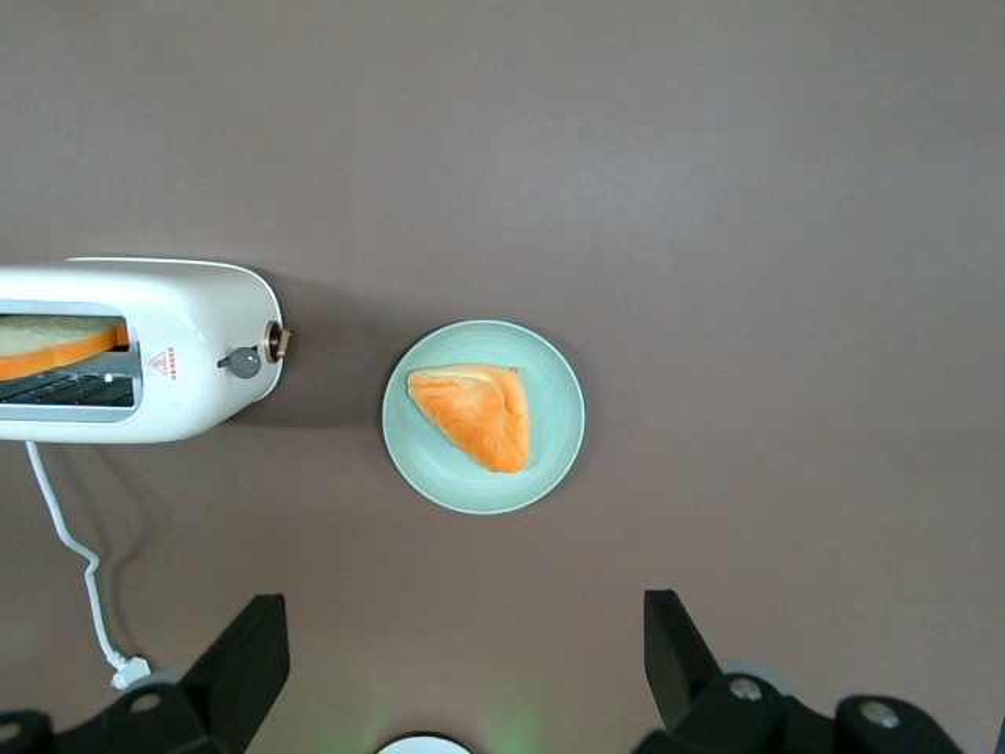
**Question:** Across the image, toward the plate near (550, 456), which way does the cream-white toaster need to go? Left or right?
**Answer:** Right.

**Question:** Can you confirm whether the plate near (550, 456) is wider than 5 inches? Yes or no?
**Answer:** Yes.

